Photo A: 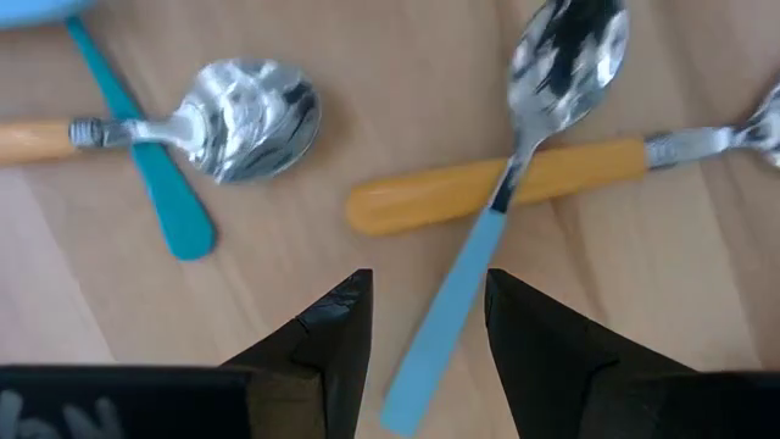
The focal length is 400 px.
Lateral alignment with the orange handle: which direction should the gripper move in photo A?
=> left
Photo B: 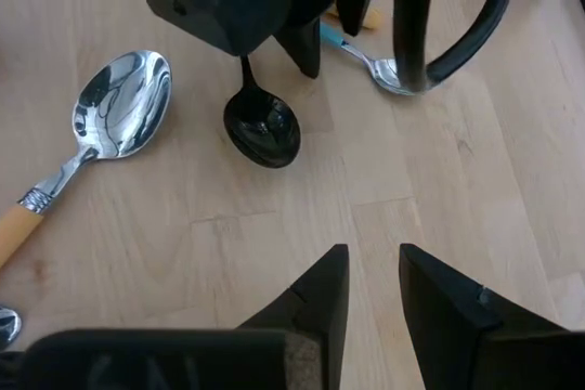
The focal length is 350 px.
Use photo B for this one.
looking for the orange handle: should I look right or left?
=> left
